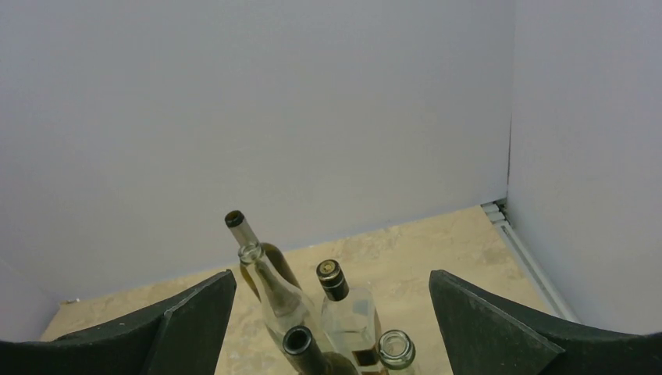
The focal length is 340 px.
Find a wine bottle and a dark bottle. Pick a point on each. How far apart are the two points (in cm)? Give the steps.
Wine bottle: pixel (396, 345), depth ≈ 28.4 cm
Dark bottle: pixel (235, 219), depth ≈ 49.4 cm
Offset across the image ≈ 21.7 cm
Depth offset = 49.4 − 28.4 = 21.0 cm
Straight-line distance = √(offset across the image² + depth offset²) = √(21.7² + 21.0²) = 30.2 cm
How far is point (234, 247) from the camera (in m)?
0.82
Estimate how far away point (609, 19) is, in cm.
36.6
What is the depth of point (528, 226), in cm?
69.9
